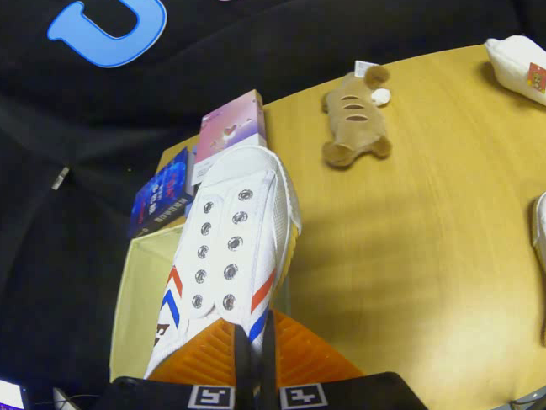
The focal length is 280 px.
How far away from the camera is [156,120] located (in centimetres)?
82.8

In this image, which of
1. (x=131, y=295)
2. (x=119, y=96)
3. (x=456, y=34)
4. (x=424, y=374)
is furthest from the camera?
(x=119, y=96)

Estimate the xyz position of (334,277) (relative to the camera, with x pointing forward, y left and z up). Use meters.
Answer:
(0.386, -0.091, -0.121)

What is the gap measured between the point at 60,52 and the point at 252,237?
0.894m

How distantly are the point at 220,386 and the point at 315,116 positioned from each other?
62.3cm

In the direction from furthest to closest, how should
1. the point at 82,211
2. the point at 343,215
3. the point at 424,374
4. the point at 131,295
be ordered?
the point at 82,211 > the point at 343,215 > the point at 131,295 > the point at 424,374

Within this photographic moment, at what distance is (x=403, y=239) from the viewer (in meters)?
0.360

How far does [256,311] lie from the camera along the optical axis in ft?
0.409

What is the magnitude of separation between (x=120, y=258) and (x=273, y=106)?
0.906m

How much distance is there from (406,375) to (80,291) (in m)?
1.071

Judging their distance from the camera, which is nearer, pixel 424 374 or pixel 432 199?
pixel 424 374

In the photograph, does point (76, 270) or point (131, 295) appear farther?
point (76, 270)

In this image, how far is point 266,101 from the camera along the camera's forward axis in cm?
76.4

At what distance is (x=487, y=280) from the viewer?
10.22 inches

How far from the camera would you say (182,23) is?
514 millimetres

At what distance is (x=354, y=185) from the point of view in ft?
1.481

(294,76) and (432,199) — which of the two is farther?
(294,76)

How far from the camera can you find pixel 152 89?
705mm

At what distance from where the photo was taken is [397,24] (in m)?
0.503

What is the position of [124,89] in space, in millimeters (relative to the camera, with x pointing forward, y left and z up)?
(691, 453, 407)

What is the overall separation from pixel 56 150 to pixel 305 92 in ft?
3.207

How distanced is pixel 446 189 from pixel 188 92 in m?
0.724

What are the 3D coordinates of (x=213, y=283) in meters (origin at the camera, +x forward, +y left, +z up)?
(0.140, 0.032, -0.048)
